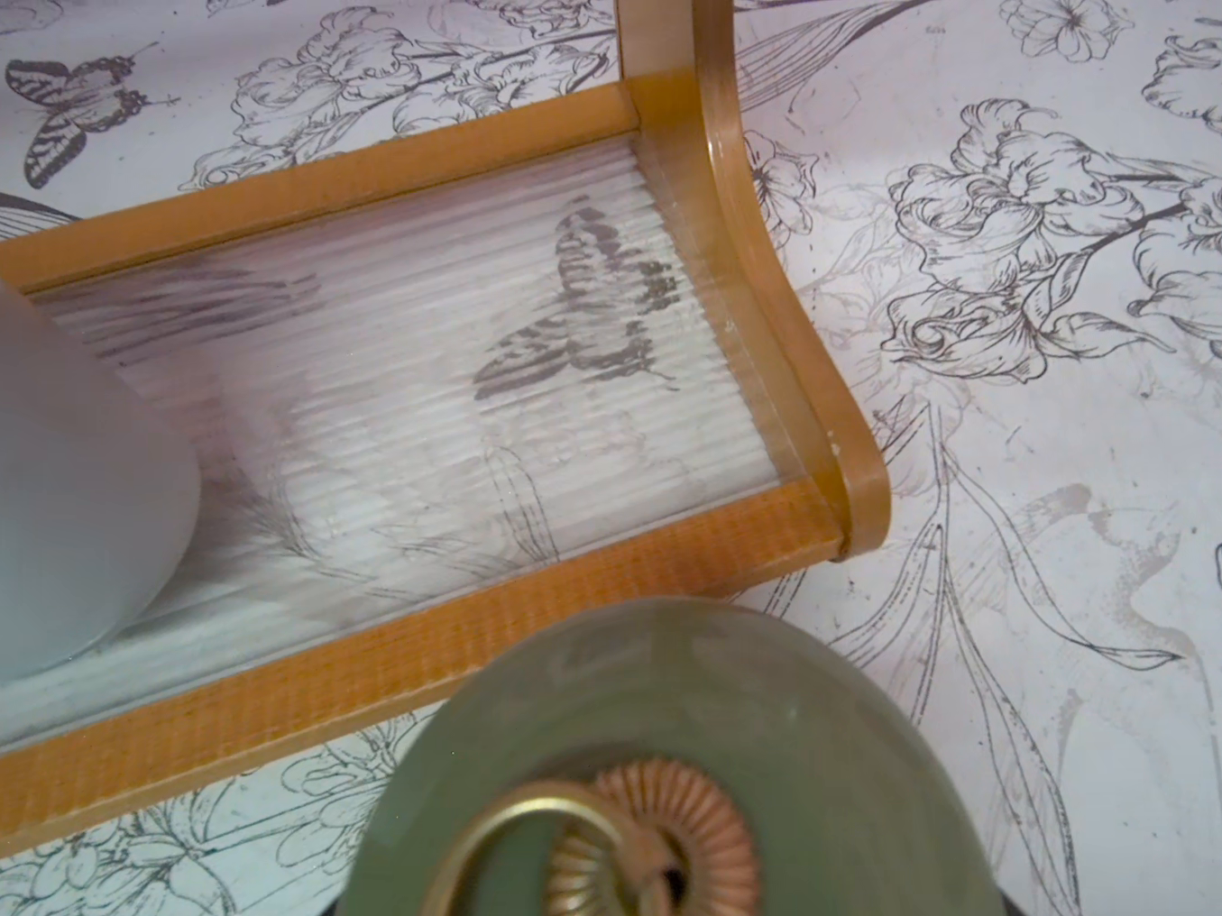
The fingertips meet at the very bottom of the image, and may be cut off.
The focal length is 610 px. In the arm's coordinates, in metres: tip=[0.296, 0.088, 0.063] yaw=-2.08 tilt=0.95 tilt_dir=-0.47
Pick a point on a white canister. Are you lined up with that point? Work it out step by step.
White canister: at (5, 482)
Spot straight below the gripper: (682, 877)
Offset right in the image ≈ -0.130 m
Offset up in the image ≈ 0.063 m
Image right, in the arm's axes = (cos(yaw), sin(yaw)) = (cos(-2.08), sin(-2.08)) = (-0.487, -0.873)
Image up, in the arm's axes = (-sin(yaw), cos(yaw)) = (0.873, -0.487)
Move = offset right × image right + offset up × image up = -0.130 × (-0.487, -0.873) + 0.063 × (0.873, -0.487) = (0.118, 0.083) m
Target = tip + move = (0.296, 0.088) + (0.118, 0.083) = (0.414, 0.171) m
Distance to move = √(0.118² + 0.083²) = 0.144 m
Lined up (within 0.02 m)? 0.144 ≥ 0.02, so no
